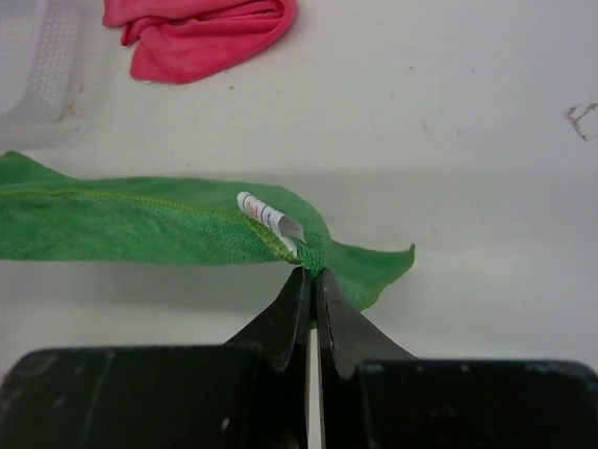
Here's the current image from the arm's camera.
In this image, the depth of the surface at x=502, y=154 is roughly 47.1 cm.
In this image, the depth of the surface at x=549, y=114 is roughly 46.6 cm.
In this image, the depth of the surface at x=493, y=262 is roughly 45.2 cm.
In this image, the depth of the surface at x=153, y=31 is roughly 61.2 cm.
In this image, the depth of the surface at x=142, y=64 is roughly 61.8 cm.
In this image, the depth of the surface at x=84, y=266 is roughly 58.5 cm.
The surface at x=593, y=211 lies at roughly 43.5 cm from the camera.
